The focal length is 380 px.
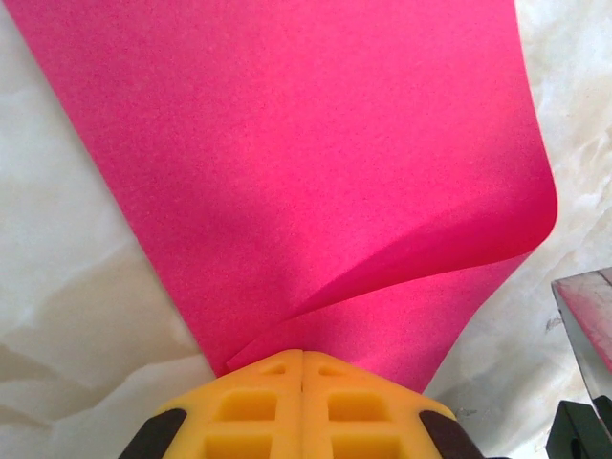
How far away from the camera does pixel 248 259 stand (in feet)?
0.256

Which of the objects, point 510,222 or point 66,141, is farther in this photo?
point 510,222

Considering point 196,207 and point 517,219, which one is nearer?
point 196,207

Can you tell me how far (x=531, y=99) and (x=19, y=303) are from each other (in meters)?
0.128

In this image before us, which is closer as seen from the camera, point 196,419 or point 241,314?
point 196,419

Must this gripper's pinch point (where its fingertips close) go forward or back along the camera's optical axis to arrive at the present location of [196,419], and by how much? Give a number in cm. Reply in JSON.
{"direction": "back", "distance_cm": 3.3}

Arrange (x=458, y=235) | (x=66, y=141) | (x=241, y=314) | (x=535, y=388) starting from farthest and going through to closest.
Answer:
(x=535, y=388)
(x=458, y=235)
(x=241, y=314)
(x=66, y=141)

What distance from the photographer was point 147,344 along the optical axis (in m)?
0.074

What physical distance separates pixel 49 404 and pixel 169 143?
0.053 metres

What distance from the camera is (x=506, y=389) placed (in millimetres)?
147

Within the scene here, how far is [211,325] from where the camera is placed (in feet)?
0.258

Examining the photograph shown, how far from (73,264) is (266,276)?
0.036 m

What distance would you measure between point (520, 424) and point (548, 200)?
104mm

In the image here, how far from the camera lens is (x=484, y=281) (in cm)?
11.7

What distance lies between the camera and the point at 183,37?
0.199 feet

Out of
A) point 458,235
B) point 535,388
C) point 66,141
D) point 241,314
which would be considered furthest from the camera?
point 535,388

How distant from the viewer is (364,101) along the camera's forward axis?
79 millimetres

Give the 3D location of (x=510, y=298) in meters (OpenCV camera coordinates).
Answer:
(0.073, 0.023, 0.129)

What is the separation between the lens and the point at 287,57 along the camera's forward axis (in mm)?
69

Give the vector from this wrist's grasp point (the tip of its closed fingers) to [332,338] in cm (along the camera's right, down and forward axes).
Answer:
(0.7, -0.8, 0.1)

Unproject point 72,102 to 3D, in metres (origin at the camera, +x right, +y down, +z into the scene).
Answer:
(-0.035, -0.020, 0.057)

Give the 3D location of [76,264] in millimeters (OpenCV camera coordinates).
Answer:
(-38, 5, 64)

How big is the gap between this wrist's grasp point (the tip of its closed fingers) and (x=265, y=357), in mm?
12

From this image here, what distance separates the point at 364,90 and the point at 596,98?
0.090 m

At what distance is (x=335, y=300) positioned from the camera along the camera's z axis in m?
0.092

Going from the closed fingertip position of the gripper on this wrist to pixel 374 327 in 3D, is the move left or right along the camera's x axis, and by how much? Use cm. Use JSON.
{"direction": "right", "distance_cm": 1.9}

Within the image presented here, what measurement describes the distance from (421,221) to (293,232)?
3.7 cm
